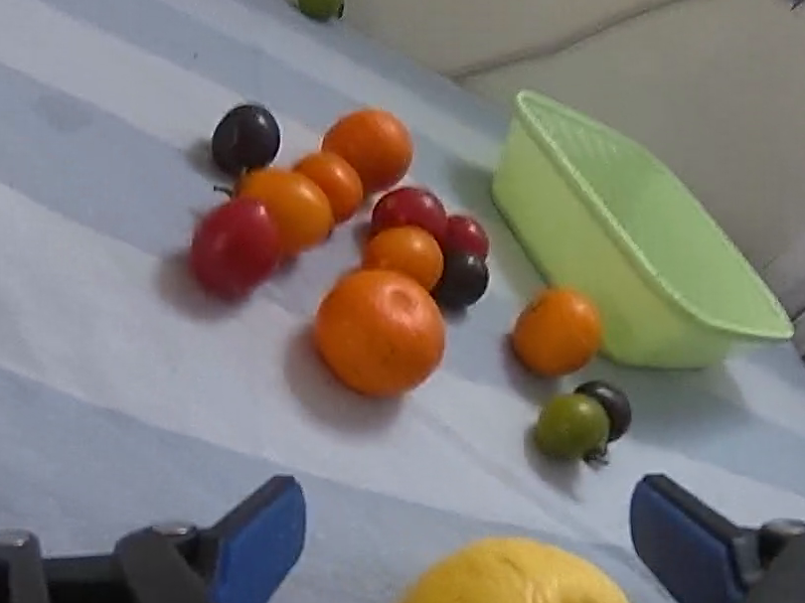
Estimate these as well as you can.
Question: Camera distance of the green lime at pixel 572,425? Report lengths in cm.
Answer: Approx. 26.9 cm

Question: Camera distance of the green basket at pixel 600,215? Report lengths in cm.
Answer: Approx. 33.2 cm

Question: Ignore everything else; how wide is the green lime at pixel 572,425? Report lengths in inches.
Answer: Approx. 1.1 in

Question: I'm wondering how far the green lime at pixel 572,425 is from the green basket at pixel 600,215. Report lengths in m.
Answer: Approx. 0.109 m

